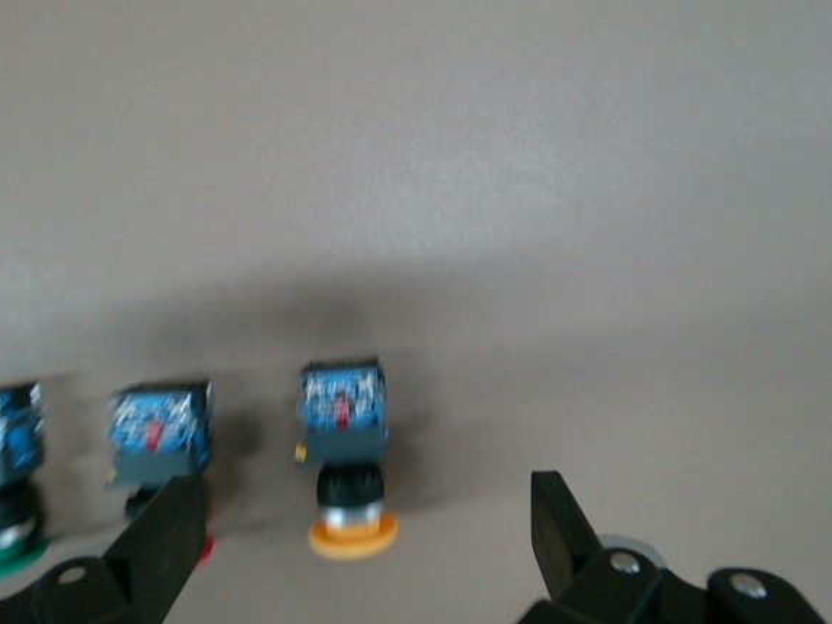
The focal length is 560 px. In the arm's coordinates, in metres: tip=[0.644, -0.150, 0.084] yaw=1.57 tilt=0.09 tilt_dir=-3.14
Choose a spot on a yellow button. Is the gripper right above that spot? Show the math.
Yellow button: pixel (353, 539)
Where the gripper would land: (376, 417)
Offset right in the image ≈ -0.010 m
Offset up in the image ≈ -0.052 m
Image right, in the arm's axes = (cos(yaw), sin(yaw)) = (cos(1.57), sin(1.57)) = (0.001, 1.000)
Image up, in the arm's axes = (-sin(yaw), cos(yaw)) = (-1.000, 0.001)
Move = offset right × image right + offset up × image up = -0.010 × (0.001, 1.000) + (-0.052) × (-1.000, 0.001) = (0.052, -0.010) m
New position = tip + move = (0.644, -0.150) + (0.052, -0.010) = (0.696, -0.160) m
Length of the move = √(0.052² + (-0.010)²) = 0.053 m
Lined up (within 0.02 m)? 0.053 ≥ 0.02, so no
